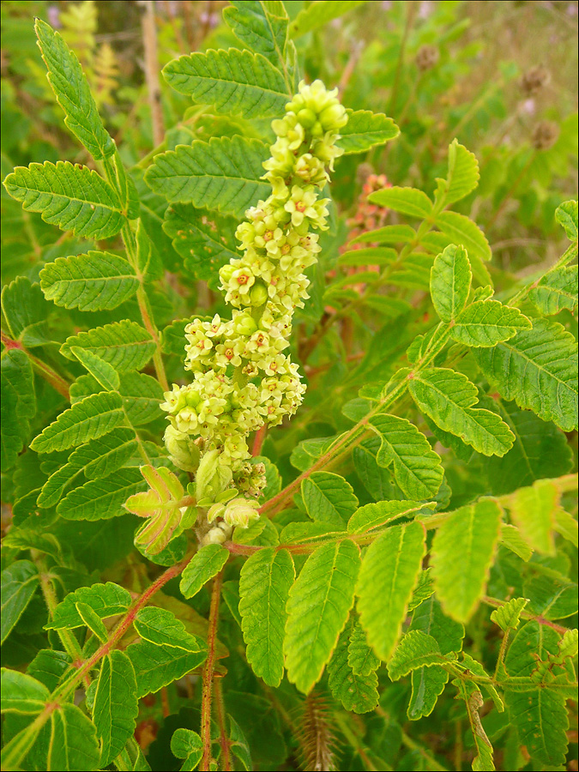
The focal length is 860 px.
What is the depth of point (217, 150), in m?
0.283
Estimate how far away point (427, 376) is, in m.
0.243
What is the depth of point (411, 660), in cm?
24.0
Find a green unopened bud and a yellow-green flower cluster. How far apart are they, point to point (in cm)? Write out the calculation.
Green unopened bud: at (212, 476), depth ≈ 23.9 cm
Yellow-green flower cluster: at (257, 304), depth ≈ 22.1 cm
Offset across the image ≈ 4.8 cm
Depth offset = 23.9 - 22.1 = 1.8 cm
Distance = √(offset across the image² + depth offset²) = √(4.8² + 1.8²) = 5.1 cm
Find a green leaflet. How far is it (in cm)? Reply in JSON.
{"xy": [318, 611], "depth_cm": 20.4}
